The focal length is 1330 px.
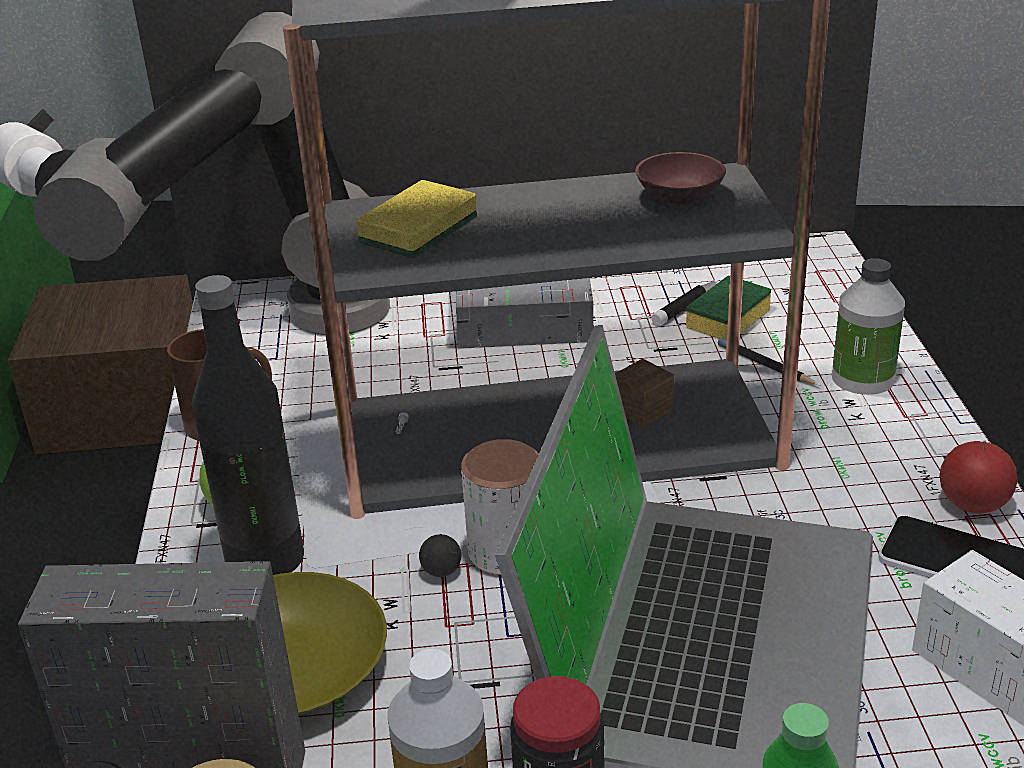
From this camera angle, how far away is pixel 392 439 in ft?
4.655

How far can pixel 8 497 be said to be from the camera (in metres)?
2.754

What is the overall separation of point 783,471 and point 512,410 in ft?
0.983

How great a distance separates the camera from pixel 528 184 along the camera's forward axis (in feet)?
4.493

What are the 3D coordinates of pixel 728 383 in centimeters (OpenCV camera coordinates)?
(24.2, -0.1, 148.2)

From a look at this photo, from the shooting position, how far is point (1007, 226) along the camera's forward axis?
358.4 centimetres

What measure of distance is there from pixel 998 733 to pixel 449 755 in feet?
1.481

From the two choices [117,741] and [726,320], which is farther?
[726,320]

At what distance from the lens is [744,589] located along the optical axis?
3.930 ft

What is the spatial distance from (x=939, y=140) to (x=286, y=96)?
2581mm

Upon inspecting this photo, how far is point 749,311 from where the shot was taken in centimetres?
159.4

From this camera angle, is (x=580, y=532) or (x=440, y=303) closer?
(x=580, y=532)

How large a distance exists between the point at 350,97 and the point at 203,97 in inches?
9.56

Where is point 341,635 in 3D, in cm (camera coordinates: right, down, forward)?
(-15.2, 22.4, 118.0)

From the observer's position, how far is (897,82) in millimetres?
3531

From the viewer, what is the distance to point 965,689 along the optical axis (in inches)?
43.40

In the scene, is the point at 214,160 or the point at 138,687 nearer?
the point at 138,687

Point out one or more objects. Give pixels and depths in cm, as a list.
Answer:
- box (164,664): 94.0 cm
- bottle (436,718): 93.3 cm
